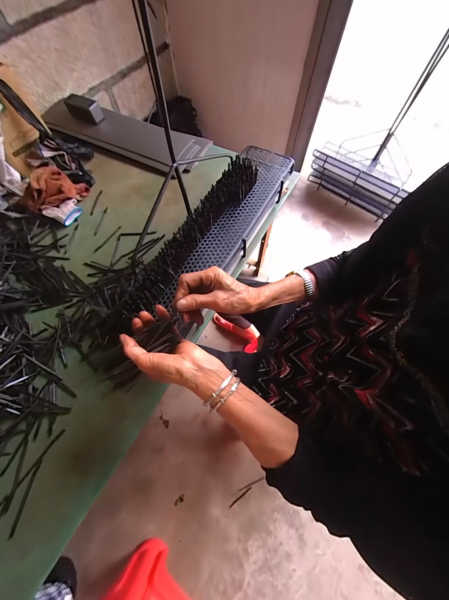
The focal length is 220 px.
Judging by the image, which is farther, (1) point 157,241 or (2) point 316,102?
(2) point 316,102

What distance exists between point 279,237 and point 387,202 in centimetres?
58.1

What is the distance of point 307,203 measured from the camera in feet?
4.704

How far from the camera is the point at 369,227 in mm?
1278

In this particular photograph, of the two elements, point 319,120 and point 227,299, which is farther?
point 319,120

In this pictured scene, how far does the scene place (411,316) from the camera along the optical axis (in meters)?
0.206

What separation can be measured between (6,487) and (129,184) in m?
0.783

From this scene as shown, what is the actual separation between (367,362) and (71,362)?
21.86 inches

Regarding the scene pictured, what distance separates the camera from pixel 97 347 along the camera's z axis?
499mm

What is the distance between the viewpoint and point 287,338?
0.460 m

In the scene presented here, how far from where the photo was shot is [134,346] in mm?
312

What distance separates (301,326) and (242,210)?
0.303 meters

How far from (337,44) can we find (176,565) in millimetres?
2349

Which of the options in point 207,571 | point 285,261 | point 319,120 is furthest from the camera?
point 319,120

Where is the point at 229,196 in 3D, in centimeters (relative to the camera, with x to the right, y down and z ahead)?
(1.2, -23.9, 50.5)

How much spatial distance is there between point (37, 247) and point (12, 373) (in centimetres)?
34.7

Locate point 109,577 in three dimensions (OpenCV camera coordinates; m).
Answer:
(-0.411, 0.990, 0.785)

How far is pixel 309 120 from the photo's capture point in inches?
59.80

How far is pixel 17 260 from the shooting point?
0.586 meters

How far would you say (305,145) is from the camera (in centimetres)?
173.4

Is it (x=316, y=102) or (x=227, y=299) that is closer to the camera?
(x=227, y=299)

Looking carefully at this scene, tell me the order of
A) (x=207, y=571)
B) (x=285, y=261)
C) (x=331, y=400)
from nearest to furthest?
(x=331, y=400), (x=207, y=571), (x=285, y=261)

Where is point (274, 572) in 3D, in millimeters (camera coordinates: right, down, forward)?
(177, 955, 772)
